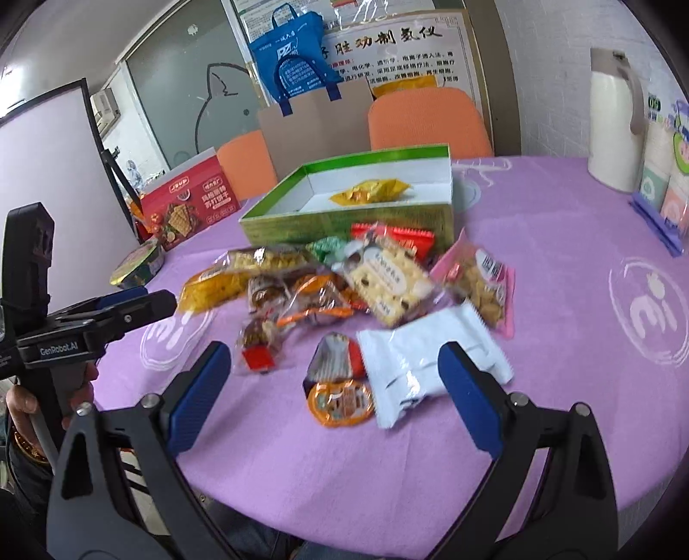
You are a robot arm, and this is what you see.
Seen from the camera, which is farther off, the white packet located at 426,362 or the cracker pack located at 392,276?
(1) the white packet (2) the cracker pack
2
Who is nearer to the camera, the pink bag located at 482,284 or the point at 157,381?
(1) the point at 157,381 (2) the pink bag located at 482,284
2
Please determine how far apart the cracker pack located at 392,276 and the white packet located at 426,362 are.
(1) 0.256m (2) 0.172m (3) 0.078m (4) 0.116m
3
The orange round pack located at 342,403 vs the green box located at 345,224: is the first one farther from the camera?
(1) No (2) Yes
1
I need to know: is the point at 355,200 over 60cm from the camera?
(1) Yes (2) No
2
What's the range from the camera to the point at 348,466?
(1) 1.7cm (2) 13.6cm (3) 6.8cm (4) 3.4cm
2
